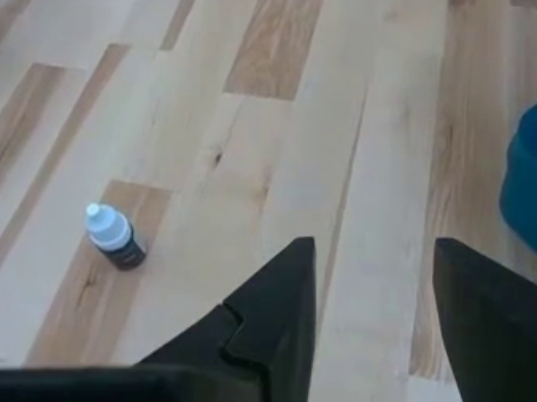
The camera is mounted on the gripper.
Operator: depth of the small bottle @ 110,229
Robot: ~23.7 centimeters
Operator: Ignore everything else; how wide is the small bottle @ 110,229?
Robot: ~1.8 centimeters
